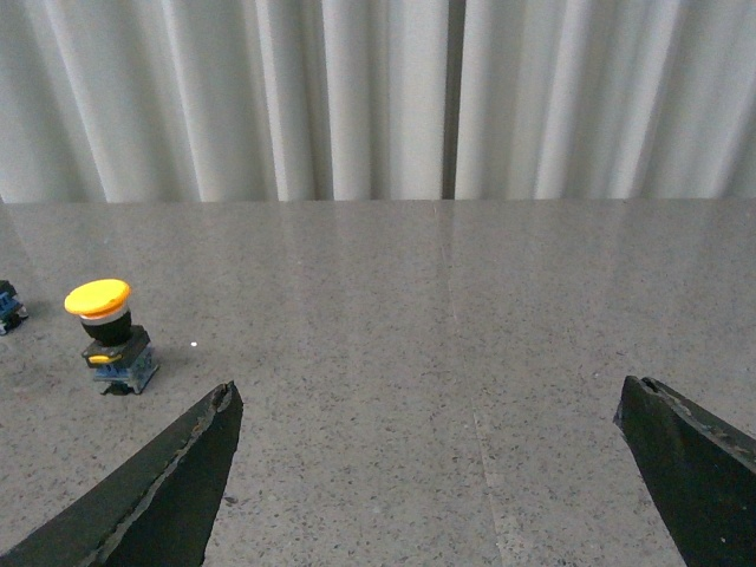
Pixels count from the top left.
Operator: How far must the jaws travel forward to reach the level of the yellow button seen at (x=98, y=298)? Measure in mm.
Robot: Estimated 182 millimeters.
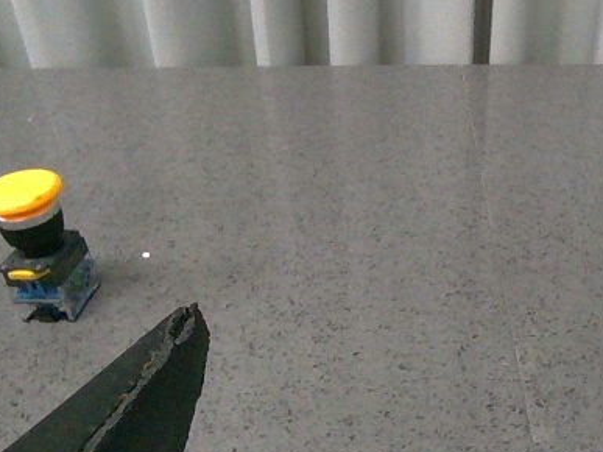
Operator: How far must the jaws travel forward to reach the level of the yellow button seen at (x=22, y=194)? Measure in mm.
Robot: Estimated 182 millimeters.
